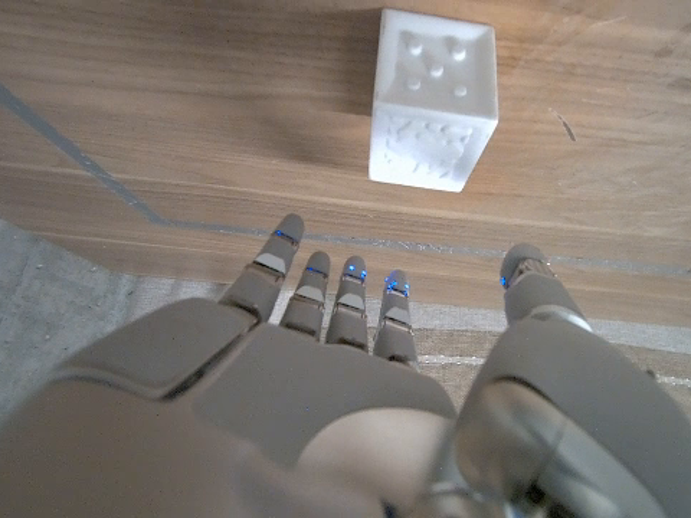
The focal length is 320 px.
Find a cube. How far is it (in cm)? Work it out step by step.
Location: (432, 98)
Edges: (374, 95), (498, 109)
Span in pixels = √((498 − 374)² + (109 − 95)²) = 125 px
Real span ≈ 5.1 cm
Depth = focal length × real span ÷ span in pixels = 320 × 5.1 ÷ 125 = 13.1 cm
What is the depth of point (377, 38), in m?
0.160
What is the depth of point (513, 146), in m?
0.220
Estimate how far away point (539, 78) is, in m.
0.173
